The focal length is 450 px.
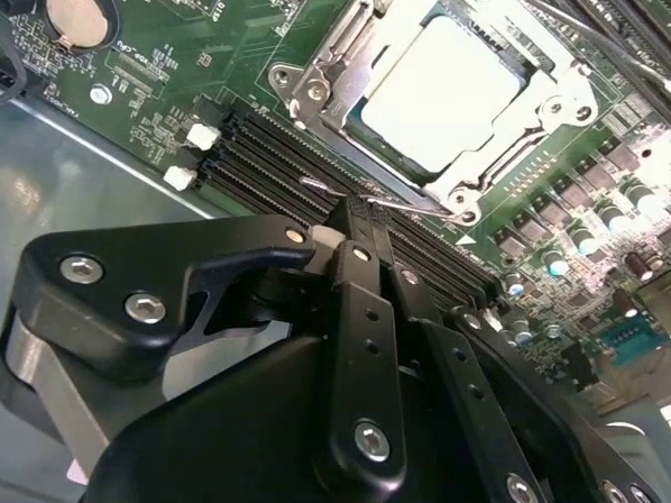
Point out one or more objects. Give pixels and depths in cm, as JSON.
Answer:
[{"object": "cpu cover", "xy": [311, 79], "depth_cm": 15.3}, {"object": "cpu locking levers", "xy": [389, 202], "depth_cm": 18.5}]

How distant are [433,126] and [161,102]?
0.333 feet

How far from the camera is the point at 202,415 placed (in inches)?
2.43

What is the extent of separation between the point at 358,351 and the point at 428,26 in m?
0.109

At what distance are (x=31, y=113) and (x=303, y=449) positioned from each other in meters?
0.167

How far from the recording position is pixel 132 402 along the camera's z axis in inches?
2.61

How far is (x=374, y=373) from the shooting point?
0.250 ft

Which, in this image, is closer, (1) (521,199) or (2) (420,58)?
(2) (420,58)

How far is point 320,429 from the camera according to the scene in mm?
65

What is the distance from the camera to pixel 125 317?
2.61 inches

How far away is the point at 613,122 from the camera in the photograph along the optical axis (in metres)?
0.161

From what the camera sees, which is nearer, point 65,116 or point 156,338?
point 156,338

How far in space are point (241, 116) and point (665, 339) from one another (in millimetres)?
213

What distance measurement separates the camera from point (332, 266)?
11.5cm

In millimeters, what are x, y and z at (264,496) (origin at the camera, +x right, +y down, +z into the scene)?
(-9, 31, 56)

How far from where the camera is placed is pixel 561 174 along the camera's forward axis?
0.572ft

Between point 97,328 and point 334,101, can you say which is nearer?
point 97,328

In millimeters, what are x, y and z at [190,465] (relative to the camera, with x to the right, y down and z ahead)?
(-18, 27, 55)
